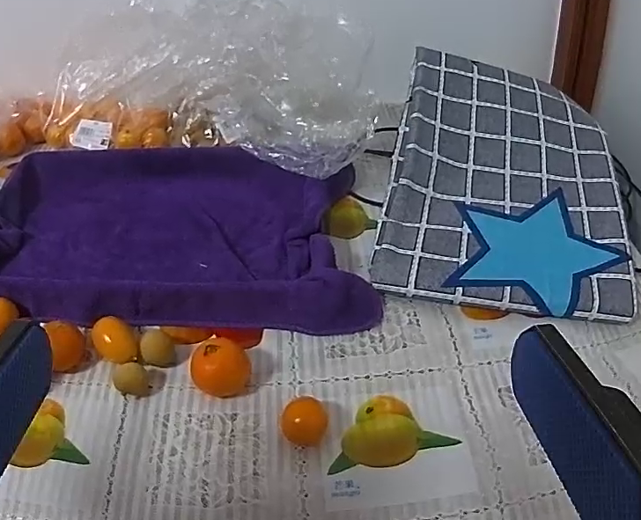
Give me the range from the camera to the spot at pixel column 484, row 197. Report lengths in m.
approx. 0.515m
Give me the range from the camera to the spot at pixel column 311, row 481. Report lengths in m.
approx. 0.331m
Give me the range from the camera to the spot at pixel column 310, row 231. Report lengths in m.
approx. 0.482m
Give me the range from the camera to the spot at pixel column 410, row 403. Report lengths in m.
approx. 0.379m
Give me the range from the camera to the spot at pixel column 342, row 155. Report lengths in m.
approx. 0.532m
